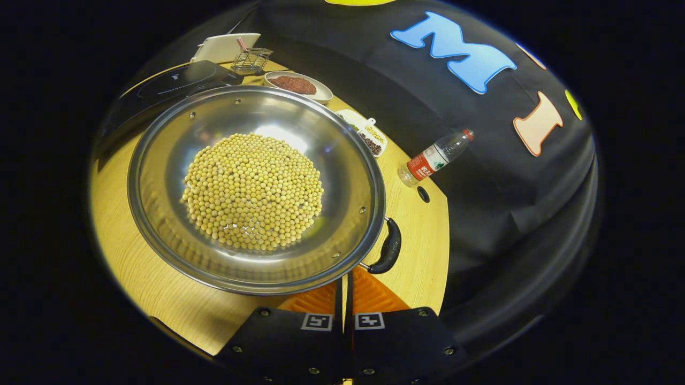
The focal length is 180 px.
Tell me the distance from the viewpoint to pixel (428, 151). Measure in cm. Close to 35.5 cm.
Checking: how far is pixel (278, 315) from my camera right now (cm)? That's 6.3 cm.
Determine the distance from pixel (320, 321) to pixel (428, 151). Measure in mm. It comes to 407 mm.
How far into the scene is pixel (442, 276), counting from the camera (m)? Somewhere near 0.292 m.
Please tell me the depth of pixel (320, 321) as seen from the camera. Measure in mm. 62 mm.
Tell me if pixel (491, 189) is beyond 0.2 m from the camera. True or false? true
